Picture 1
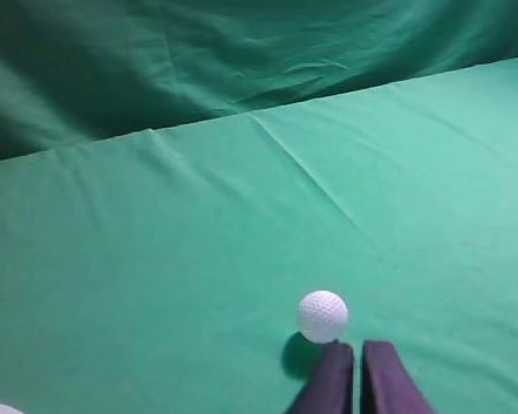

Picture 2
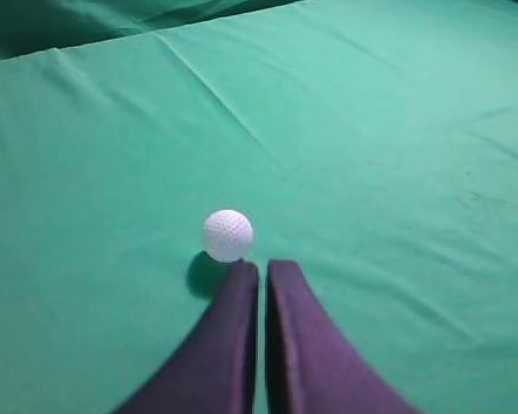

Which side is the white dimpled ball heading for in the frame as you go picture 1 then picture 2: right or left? left
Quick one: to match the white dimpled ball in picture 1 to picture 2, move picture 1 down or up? up
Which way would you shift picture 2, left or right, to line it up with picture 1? right
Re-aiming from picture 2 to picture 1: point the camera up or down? up
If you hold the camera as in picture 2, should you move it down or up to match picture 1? up
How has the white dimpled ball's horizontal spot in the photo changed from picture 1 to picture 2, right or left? left
